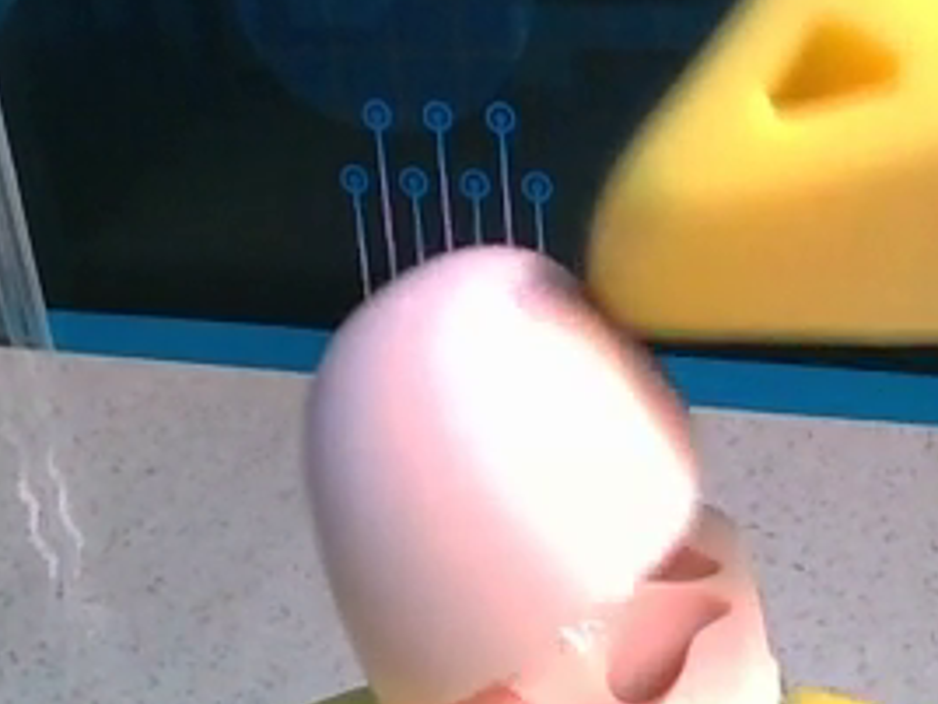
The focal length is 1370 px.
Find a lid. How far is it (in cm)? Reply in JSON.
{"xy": [502, 474], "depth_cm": 6.8}
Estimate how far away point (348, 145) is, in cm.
77.4
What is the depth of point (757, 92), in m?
0.070
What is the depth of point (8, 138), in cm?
83.4
